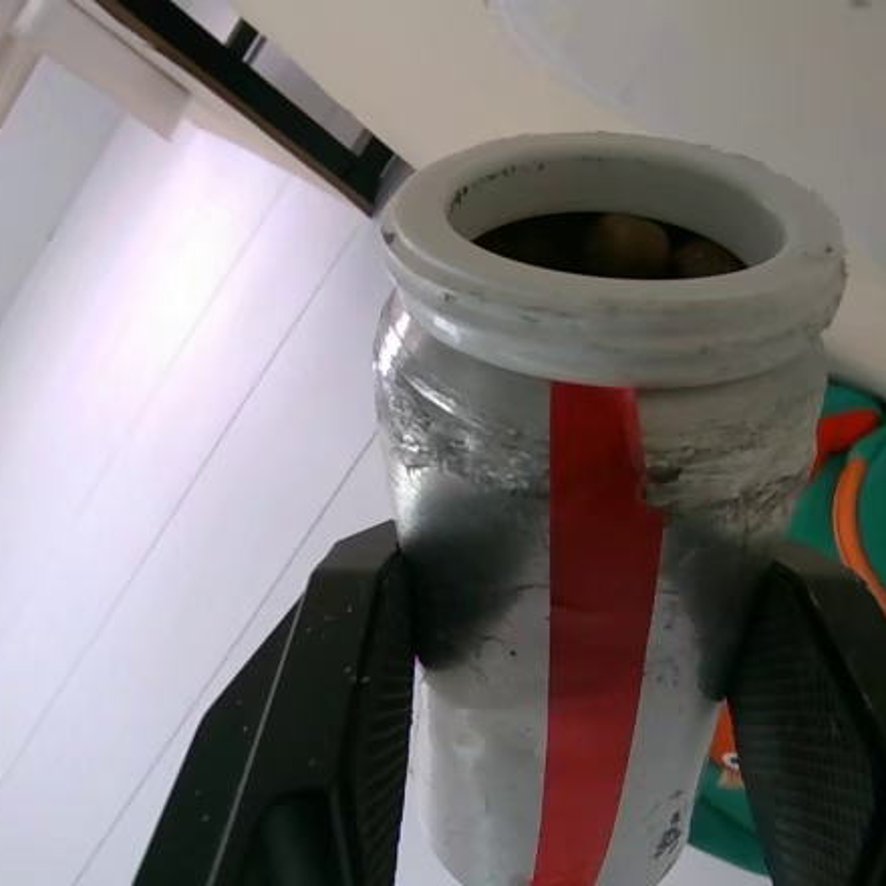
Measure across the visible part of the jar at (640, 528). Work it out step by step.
Physical span ≈ 3.8 cm
Opposite edges: (395, 517), (782, 535)
Span in the image = √((782 - 395)² + (535 - 517)²) = 387 px
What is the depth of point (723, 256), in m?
0.079
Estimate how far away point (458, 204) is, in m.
0.074
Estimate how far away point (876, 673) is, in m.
0.068
